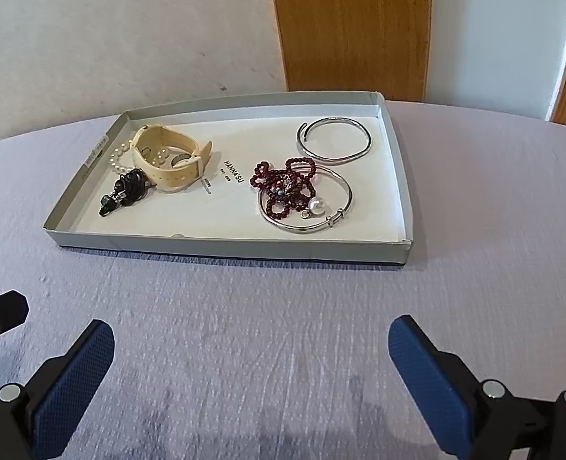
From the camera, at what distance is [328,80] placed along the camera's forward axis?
0.346 m

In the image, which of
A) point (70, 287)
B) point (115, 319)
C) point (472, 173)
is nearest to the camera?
point (115, 319)

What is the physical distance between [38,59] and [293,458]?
1.872 ft

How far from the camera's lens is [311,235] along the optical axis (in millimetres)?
237

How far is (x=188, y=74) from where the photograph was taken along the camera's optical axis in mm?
375

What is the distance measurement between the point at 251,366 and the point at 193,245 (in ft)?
0.295

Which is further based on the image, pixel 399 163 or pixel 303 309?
pixel 399 163

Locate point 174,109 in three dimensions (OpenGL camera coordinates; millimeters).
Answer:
(-122, 138, -346)

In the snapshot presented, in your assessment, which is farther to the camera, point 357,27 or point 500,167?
point 357,27

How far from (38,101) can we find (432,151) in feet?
1.898

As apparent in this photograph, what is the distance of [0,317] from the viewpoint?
0.112 metres

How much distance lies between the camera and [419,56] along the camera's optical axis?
0.987ft

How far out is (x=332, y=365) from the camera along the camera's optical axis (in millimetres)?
178

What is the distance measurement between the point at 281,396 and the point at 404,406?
0.070 meters

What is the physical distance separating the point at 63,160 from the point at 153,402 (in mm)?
337

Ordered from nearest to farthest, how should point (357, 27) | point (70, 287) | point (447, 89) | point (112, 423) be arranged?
point (112, 423), point (70, 287), point (357, 27), point (447, 89)

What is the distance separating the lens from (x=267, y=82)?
1.225 ft

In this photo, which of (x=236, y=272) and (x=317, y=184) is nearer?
(x=236, y=272)

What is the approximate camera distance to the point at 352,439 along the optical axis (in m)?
0.150

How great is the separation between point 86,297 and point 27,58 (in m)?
0.418

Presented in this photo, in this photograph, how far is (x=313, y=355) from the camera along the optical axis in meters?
0.183

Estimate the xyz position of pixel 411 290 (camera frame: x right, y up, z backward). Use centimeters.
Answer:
(8.4, -3.9, -20.2)

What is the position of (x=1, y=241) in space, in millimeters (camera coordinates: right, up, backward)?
(-314, -14, -273)
